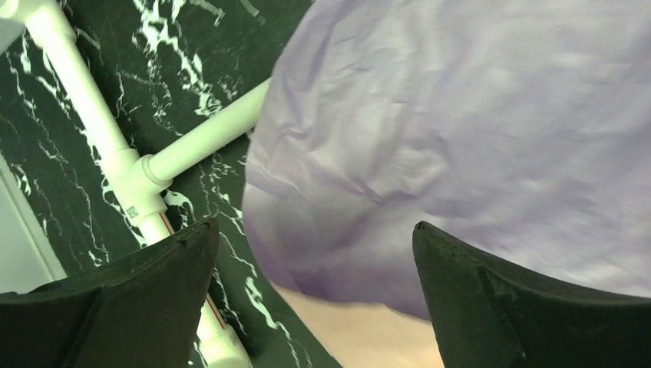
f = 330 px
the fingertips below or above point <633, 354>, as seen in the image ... above
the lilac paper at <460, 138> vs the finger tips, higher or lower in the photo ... higher
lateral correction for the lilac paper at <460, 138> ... right
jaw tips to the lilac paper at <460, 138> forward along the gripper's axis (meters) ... 0.075
